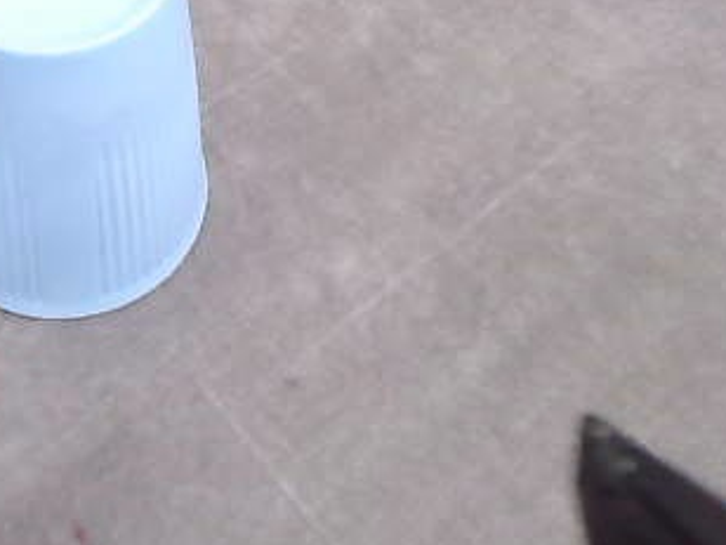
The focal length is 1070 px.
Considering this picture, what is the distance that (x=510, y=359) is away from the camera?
31.7cm

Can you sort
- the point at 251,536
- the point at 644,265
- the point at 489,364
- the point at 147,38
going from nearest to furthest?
1. the point at 147,38
2. the point at 251,536
3. the point at 489,364
4. the point at 644,265

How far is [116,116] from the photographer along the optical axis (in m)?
0.229

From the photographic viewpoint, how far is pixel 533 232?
0.336 metres

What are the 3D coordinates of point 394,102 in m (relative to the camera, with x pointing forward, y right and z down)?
(0.346, 0.010, -0.055)

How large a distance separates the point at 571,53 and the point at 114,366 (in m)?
0.187

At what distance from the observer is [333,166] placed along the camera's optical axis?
1.088 feet

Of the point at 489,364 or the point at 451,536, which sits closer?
the point at 451,536

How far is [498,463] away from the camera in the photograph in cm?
30.4

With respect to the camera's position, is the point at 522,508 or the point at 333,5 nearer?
the point at 522,508

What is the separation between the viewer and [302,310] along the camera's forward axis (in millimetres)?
311

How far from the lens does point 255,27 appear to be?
1.138 ft

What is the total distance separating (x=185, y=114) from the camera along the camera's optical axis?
0.260 m

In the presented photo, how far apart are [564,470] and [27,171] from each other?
0.167 m

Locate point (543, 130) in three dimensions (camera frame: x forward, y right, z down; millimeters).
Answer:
(352, 58, -46)

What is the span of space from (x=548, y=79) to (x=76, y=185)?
0.180 m

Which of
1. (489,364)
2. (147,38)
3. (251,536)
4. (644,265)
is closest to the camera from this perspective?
(147,38)

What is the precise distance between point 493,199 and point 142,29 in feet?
0.501

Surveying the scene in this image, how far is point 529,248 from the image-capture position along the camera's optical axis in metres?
0.334

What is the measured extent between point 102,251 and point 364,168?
0.096m

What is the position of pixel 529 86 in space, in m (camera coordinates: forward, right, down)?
(0.358, 0.055, -0.062)

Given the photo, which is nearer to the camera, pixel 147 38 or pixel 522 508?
pixel 147 38

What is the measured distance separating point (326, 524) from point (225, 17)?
6.50 inches
